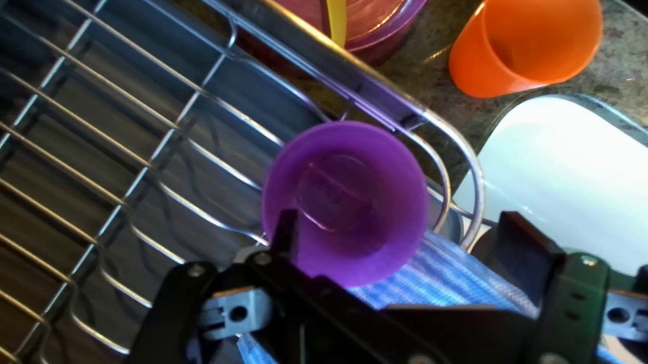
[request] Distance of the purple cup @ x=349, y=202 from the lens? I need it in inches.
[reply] 10.0 in, roughly.
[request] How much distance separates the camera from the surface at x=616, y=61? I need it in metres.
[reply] Roughly 0.318 m from the viewpoint.
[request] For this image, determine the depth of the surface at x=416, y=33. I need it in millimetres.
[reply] 308 mm, roughly.
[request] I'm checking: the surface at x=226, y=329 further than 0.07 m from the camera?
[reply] yes
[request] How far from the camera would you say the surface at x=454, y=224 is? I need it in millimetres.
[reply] Close to 276 mm.
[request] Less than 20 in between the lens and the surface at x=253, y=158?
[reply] yes
